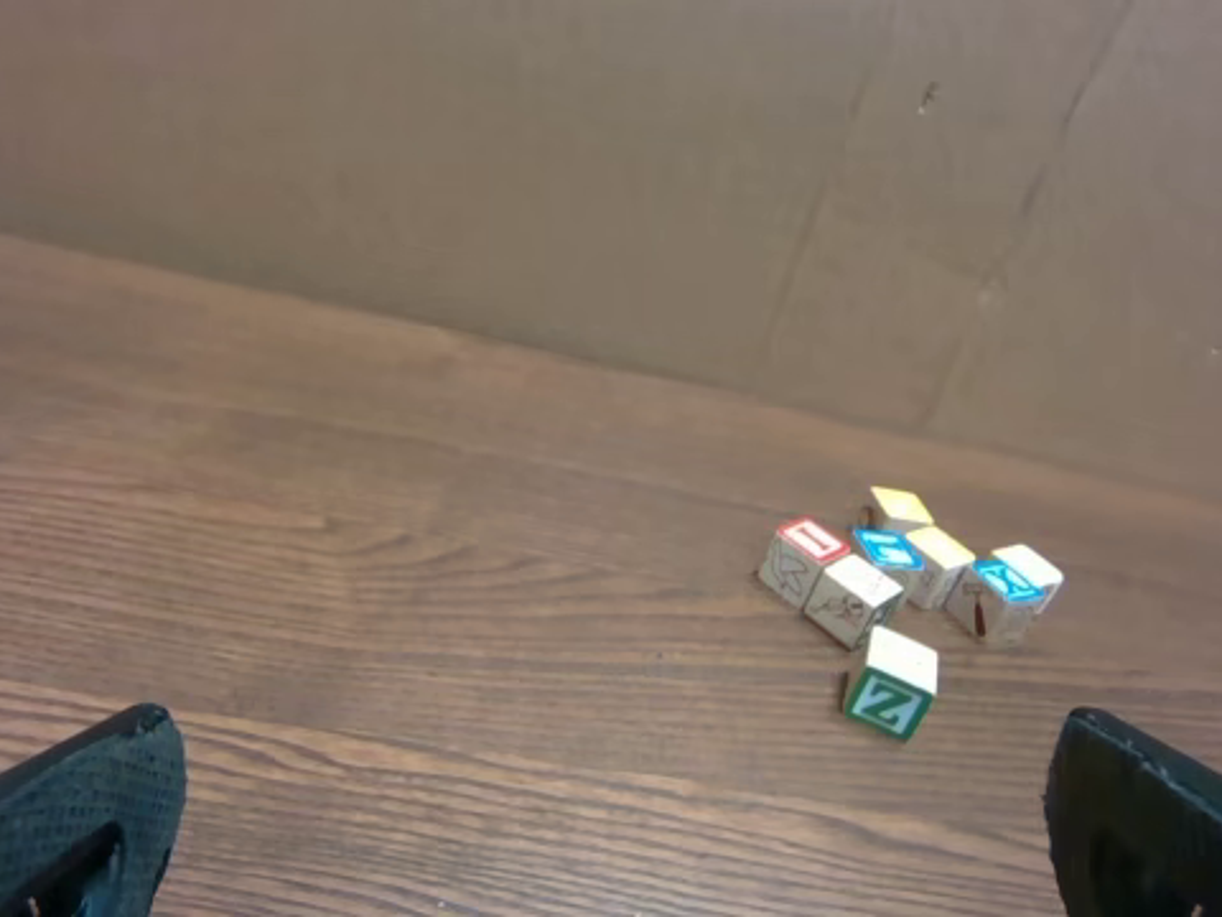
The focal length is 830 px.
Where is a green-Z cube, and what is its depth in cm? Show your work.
Location: (892, 691)
Opposite edges: (876, 723), (912, 639)
Apparent span = sqrt((912 - 876)^2 + (723 - 639)^2) = 91 px
True span ≈ 4.0 cm
Distance = focal length * true span / apparent span = 830 * 4.0 / 91 = 36.5 cm
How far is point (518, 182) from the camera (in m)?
0.567
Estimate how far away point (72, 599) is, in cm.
30.8
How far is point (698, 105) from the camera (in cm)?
54.3
